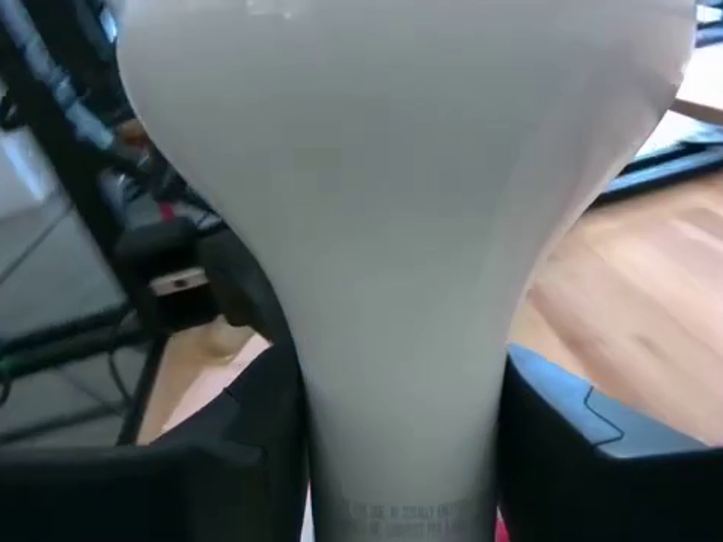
Input: Give me the depth of point [610, 121]. Report lengths in mm. No need to be exact. Answer in a sentence.
Output: That's 61 mm.
Input: Does the camera see point [618, 273] at a greater distance than point [487, 462]? Write 1 for yes and 0 for no.
Output: 1
Input: Depth reading at point [536, 202], in mm? No need to be exact. Tell me briefly.
Output: Somewhere near 65 mm.
Input: What distance separates point [527, 142] from the camera, in mm? No need to be exact. Answer in a sentence.
Output: The depth is 58 mm.
Input: Give me the direct distance from point [610, 121] to point [229, 140]. Report lengths in mm. No need to be exact. Answer in a sentence.
Output: They're about 48 mm apart.
Input: How far is point [618, 273] to point [536, 202], in mm? No need to be exact. Tell me briefly.
Output: roughly 476 mm
Input: What is the direct line distance between point [527, 142] and point [487, 462], in mm? No need to be exact. Answer in a sentence.
Output: That's roughly 53 mm.
Input: Tell me the distance from the viewpoint to point [294, 399]. Report lengths in mm. No need to be exact. Answer in a sentence.
Output: It's roughly 75 mm from the lens.
